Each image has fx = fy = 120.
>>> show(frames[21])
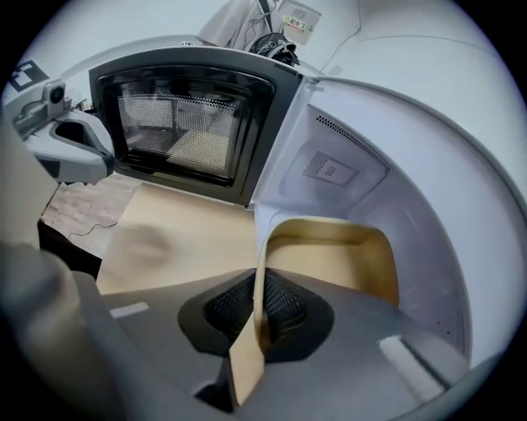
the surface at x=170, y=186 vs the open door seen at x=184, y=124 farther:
The surface at x=170, y=186.
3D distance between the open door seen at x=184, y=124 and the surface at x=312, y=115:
17.6cm.
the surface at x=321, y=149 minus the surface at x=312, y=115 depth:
6.7cm.
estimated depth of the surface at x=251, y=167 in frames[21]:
18.9cm.
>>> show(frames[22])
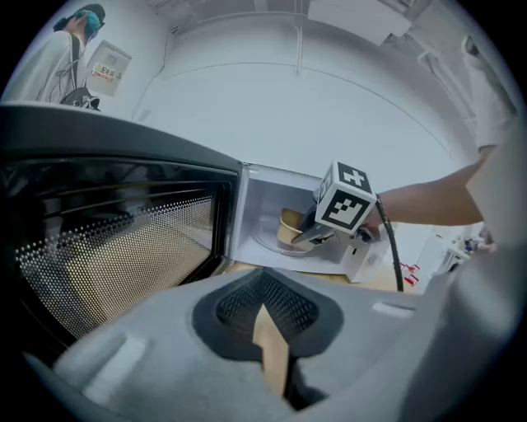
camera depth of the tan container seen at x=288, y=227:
28.6cm.
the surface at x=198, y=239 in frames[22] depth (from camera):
17.1cm.
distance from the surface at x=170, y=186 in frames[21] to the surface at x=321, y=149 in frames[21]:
29.7cm.
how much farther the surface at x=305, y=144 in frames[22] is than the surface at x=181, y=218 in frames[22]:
11.3cm.
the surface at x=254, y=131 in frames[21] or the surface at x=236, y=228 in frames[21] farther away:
The surface at x=236, y=228 in frames[21].
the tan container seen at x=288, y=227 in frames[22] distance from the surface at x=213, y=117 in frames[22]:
32.7cm.
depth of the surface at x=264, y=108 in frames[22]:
24.1cm.
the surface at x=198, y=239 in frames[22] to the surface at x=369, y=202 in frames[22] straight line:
24.5cm.
